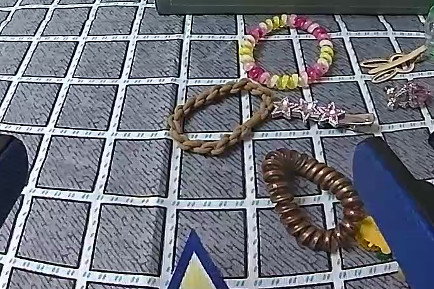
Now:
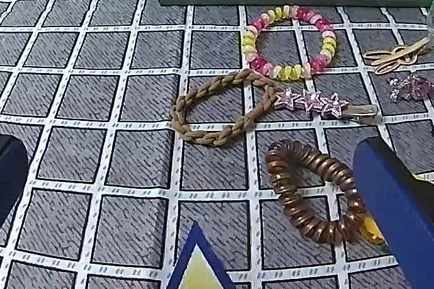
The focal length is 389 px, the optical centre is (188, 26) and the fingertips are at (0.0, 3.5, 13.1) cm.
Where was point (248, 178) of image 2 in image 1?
[246, 186]
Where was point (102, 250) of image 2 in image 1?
[101, 258]
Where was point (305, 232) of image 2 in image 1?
[301, 240]
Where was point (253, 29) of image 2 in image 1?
[251, 38]
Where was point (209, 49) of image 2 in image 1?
[207, 58]
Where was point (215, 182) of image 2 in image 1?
[212, 191]
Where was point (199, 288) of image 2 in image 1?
out of view
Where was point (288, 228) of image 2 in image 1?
[284, 236]
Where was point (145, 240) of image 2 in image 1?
[143, 248]
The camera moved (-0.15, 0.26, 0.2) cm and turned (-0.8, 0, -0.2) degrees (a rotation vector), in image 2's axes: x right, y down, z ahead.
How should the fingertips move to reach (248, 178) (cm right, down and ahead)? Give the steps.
Same point in image 1: (246, 186)
Lens distortion: too large to triangulate
Depth by eye ≈ 18.5 cm
Right of the camera ≈ 3.1 cm
Down from the camera ≈ 7.7 cm
From the fingertips = (right, down, depth) - fingertips = (3.1, 7.7, 18.5) - (0.0, 3.5, 13.1) = (3.1, 4.2, 5.4) cm
Is that point where the fingertips would close? no
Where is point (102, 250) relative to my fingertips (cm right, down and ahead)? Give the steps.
Same point in image 1: (101, 258)
Lens distortion: too large to triangulate
Depth by eye ≈ 15.6 cm
Right of the camera ≈ -4.0 cm
Down from the camera ≈ 10.4 cm
From the fingertips = (right, down, depth) - fingertips = (-4.0, 10.4, 15.6) - (0.0, 3.5, 13.1) = (-4.0, 6.9, 2.5) cm
Is that point where the fingertips would close? no
